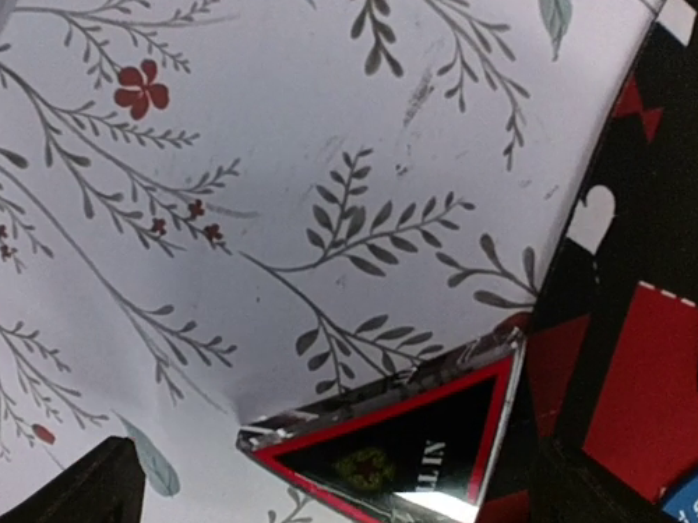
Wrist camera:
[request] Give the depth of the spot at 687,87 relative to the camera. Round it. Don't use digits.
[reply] Nine centimetres
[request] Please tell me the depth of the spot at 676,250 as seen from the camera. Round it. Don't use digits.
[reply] Ten centimetres
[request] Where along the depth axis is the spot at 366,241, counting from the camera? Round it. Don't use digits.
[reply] Ten centimetres
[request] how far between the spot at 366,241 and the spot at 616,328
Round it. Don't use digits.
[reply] Six centimetres
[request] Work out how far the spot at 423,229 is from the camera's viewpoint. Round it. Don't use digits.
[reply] Ten centimetres
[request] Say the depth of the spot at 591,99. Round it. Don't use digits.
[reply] Nine centimetres
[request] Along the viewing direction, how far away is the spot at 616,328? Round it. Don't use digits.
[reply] Ten centimetres
